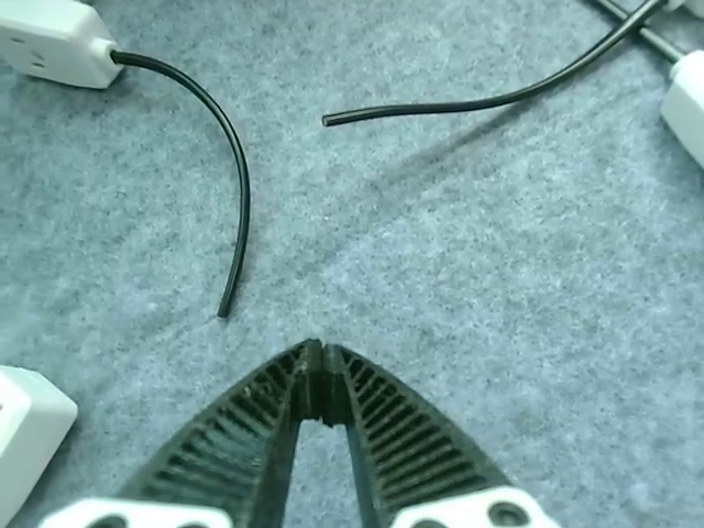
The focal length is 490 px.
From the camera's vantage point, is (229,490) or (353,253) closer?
(229,490)

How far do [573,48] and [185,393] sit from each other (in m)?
0.189

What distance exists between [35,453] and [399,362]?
0.120 m

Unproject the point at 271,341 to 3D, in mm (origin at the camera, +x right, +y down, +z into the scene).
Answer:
(-34, 27, 173)

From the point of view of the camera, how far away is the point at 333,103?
7.90 inches

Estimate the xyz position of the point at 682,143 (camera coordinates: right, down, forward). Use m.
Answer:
(0.104, -0.040, 0.164)

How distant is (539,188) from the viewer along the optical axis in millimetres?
172

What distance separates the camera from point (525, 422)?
0.148 m

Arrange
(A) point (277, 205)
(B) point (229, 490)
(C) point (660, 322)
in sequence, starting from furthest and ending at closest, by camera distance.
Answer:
(A) point (277, 205), (C) point (660, 322), (B) point (229, 490)

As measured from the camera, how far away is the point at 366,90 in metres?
0.199

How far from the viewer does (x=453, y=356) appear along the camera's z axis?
159mm

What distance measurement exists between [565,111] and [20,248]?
22.3 cm

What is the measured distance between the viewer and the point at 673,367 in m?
0.146

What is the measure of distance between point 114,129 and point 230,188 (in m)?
0.068

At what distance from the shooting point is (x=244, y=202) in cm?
18.7

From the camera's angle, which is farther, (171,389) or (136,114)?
(136,114)

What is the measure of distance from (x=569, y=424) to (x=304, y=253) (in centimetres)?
10.3

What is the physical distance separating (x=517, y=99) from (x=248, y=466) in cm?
15.3

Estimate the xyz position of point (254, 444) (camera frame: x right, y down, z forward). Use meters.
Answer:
(-0.020, 0.032, 0.089)

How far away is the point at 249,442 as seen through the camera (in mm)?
90

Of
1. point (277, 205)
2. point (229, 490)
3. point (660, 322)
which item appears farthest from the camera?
point (277, 205)

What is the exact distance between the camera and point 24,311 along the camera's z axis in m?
0.197

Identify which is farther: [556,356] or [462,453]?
[556,356]
